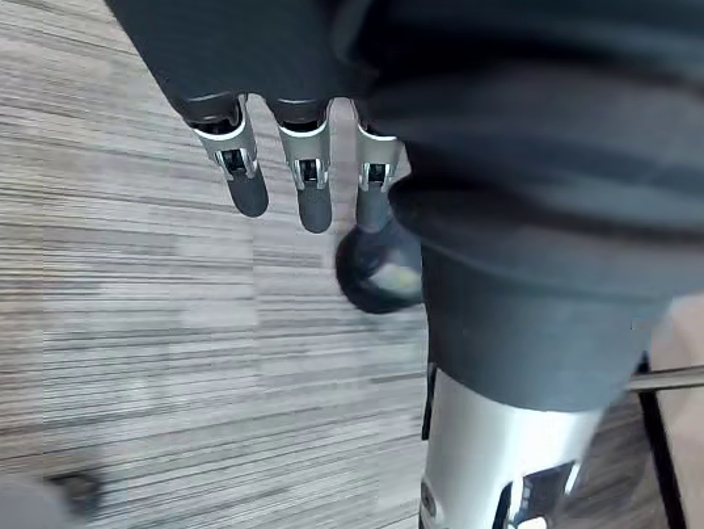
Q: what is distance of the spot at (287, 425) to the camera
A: 0.574 metres
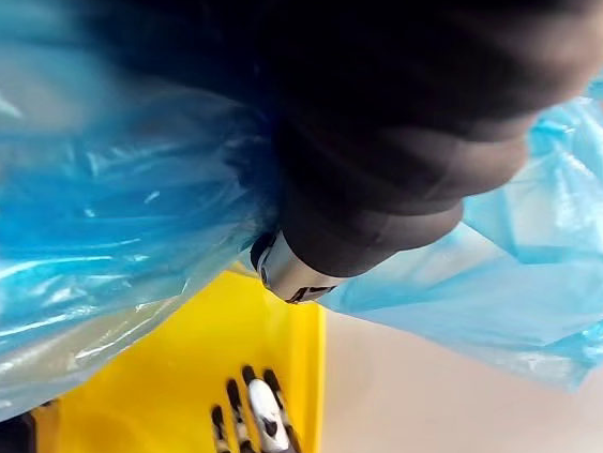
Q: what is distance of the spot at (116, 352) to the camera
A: 0.119 metres
